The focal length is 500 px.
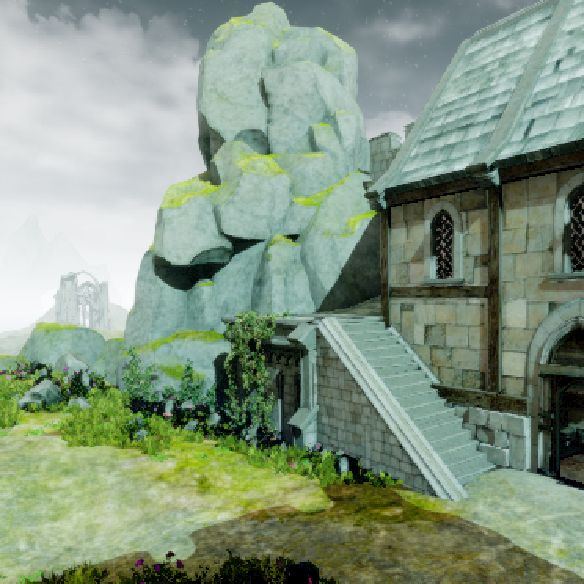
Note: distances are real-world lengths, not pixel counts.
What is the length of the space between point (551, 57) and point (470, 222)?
199 inches

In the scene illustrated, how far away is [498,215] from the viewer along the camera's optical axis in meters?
12.1

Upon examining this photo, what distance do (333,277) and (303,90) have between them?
9.47 metres

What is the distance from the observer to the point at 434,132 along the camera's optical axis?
15456mm

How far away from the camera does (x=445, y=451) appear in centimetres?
1150

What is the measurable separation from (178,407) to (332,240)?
339 inches

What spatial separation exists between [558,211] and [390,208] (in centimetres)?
549

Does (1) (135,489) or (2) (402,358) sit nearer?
(1) (135,489)

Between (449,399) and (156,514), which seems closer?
(156,514)

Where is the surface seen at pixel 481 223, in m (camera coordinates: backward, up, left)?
(-12.62, 1.75, -4.91)

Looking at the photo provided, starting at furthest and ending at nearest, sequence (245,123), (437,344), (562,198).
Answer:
(245,123), (437,344), (562,198)

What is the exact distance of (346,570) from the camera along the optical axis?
305 inches

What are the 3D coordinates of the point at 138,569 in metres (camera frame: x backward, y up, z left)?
(-8.35, -4.59, 2.49)

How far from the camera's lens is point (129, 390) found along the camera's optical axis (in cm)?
2050

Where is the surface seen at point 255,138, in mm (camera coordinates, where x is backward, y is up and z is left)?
(-24736, 7139, 1601)

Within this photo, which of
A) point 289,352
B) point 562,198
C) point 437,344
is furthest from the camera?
point 289,352

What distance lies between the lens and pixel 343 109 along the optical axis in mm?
25030

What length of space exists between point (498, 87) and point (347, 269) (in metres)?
8.54

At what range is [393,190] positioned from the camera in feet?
48.7

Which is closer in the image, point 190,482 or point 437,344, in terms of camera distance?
point 190,482

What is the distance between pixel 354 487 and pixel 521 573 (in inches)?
181

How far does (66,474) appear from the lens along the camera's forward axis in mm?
11626

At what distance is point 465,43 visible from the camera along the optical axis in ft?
58.4
